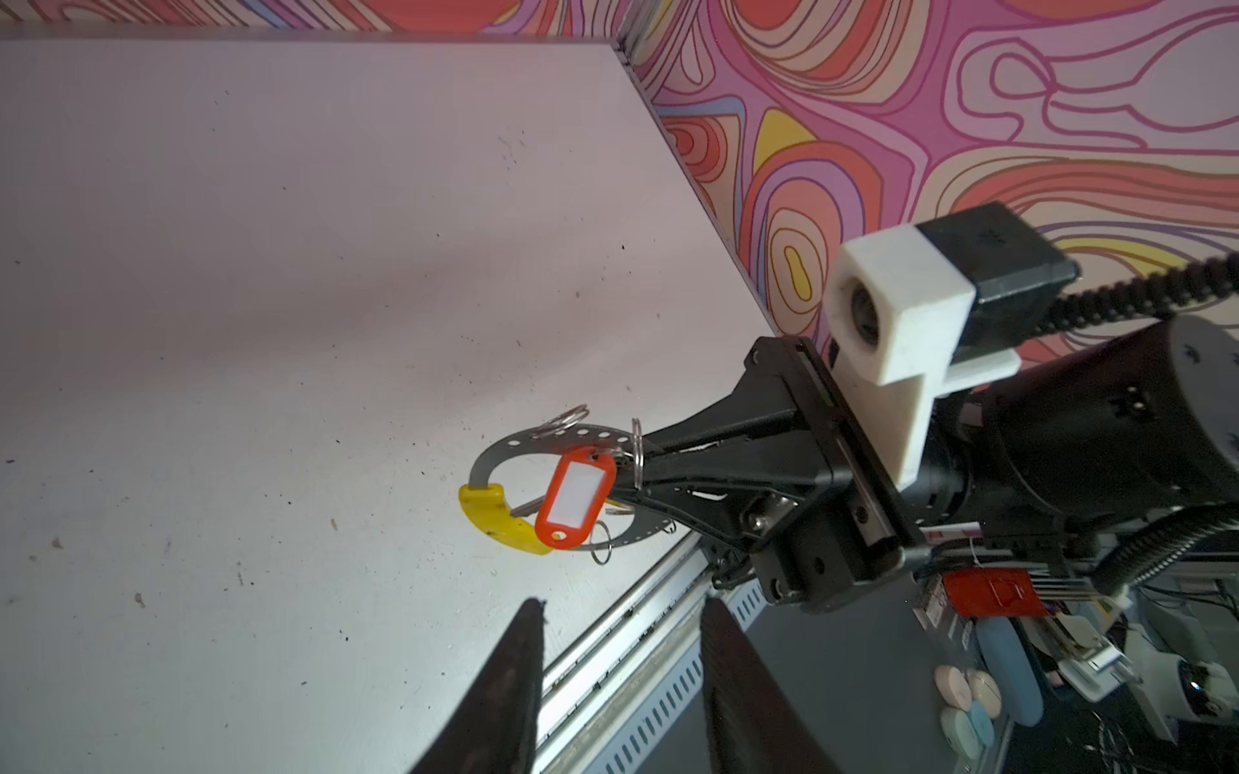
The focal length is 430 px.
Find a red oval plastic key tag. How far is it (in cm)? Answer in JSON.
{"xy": [583, 479], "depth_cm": 16.2}
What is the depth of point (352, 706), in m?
0.354
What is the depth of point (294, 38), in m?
0.511
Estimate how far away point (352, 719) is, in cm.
35.2
